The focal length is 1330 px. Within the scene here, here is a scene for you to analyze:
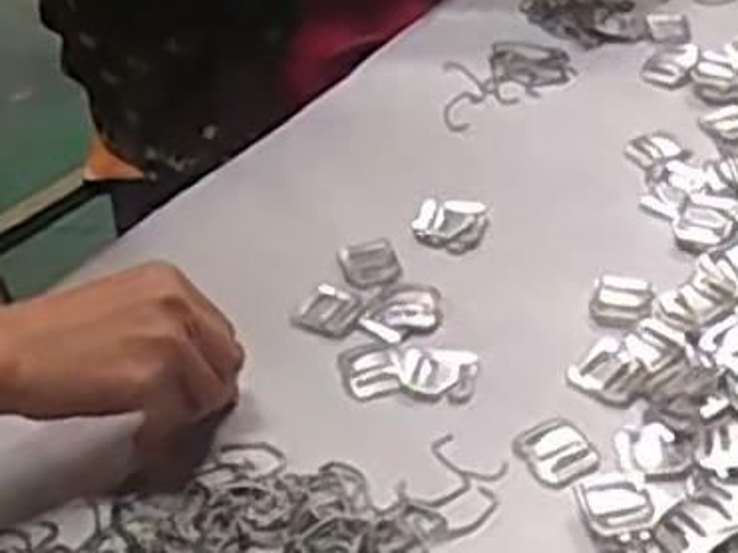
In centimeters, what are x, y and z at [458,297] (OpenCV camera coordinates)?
(4.8, 1.1, 71.6)

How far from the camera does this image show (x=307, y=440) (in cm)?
63.0

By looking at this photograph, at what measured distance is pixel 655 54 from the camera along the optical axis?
913 mm

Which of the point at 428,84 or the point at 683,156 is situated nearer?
the point at 683,156

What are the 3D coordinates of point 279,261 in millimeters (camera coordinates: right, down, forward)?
(-49, -8, 742)

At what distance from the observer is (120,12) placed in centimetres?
112.7

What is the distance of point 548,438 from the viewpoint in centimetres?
61.6

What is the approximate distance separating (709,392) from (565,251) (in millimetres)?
138

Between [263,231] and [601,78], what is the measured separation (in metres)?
0.277

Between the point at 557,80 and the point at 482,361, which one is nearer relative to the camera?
the point at 482,361

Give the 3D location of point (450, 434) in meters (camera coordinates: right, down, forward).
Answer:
(0.038, 0.074, 0.626)

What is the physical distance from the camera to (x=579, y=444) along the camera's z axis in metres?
0.610

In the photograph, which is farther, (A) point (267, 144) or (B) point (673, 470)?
(A) point (267, 144)

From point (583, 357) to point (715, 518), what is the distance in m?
0.127

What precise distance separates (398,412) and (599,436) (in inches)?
3.87

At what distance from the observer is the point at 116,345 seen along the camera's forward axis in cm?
58.8

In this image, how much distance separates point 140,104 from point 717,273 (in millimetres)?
661

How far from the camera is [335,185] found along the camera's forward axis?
2.642 ft

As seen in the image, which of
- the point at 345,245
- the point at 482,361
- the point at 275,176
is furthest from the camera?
the point at 275,176

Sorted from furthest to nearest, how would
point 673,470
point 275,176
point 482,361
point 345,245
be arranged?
point 275,176 > point 345,245 > point 482,361 > point 673,470

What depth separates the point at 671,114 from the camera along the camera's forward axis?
2.793 feet

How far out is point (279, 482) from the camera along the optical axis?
608 millimetres

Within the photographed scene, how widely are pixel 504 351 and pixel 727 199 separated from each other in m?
0.178
